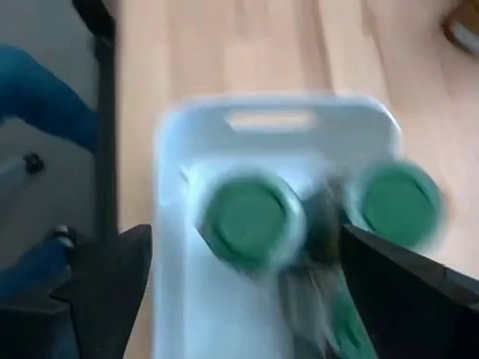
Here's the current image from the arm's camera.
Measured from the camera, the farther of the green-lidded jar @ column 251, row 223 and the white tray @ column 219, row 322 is the white tray.
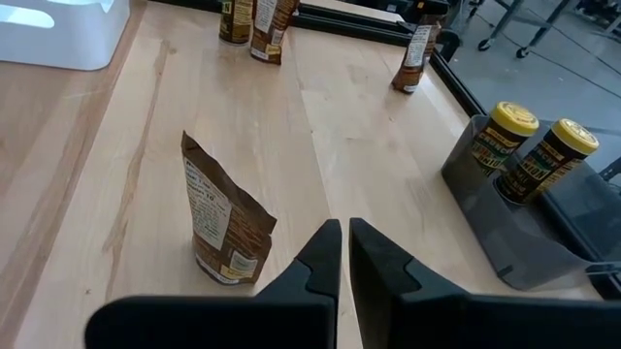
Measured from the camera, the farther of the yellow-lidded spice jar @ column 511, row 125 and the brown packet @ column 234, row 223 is the yellow-lidded spice jar.
